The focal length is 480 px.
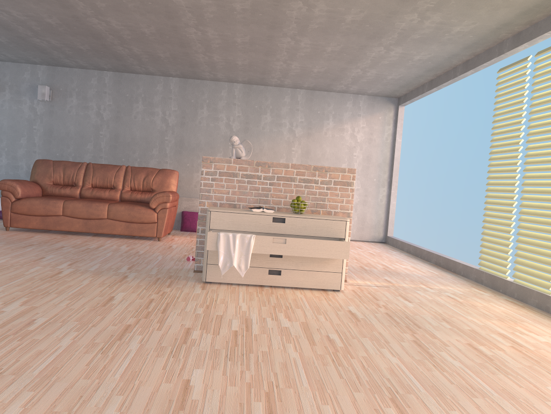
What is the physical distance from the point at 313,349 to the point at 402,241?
5127 mm

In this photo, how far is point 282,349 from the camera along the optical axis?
97.6 inches

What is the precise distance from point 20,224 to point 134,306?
383 centimetres

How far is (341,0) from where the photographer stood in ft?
13.5

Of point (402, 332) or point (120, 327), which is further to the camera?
point (402, 332)

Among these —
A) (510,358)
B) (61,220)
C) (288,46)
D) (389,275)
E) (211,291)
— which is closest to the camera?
(510,358)

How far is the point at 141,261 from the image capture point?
4699mm

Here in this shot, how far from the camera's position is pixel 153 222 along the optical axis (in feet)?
20.3

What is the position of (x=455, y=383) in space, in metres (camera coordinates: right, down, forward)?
(0.83, 0.81, 2.21)

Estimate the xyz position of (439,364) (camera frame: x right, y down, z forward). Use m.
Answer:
(0.84, 0.80, 2.45)

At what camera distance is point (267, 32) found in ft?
16.8

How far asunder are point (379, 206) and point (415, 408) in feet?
21.0

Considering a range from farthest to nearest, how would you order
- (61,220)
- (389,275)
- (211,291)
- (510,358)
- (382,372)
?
1. (61,220)
2. (389,275)
3. (211,291)
4. (510,358)
5. (382,372)

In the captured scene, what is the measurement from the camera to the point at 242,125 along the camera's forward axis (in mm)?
7930

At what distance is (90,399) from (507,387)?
5.96ft

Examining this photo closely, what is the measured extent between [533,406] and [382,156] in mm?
6365

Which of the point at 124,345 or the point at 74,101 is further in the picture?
the point at 74,101

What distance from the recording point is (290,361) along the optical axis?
2322 mm

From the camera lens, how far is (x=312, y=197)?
4384mm

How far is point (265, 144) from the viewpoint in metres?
7.97

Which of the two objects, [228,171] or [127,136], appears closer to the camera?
[228,171]

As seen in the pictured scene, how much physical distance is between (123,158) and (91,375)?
6.27 m

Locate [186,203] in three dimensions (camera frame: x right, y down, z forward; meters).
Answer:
(-1.45, -0.06, 7.76)
